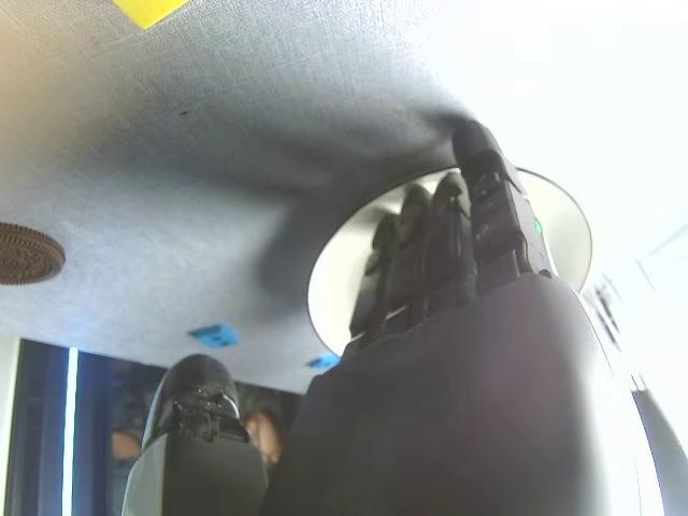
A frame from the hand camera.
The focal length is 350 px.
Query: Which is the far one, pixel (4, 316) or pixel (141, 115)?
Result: Pixel (4, 316).
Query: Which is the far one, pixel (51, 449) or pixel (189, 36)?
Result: Pixel (51, 449).
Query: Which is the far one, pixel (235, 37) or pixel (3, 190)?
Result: Pixel (3, 190).
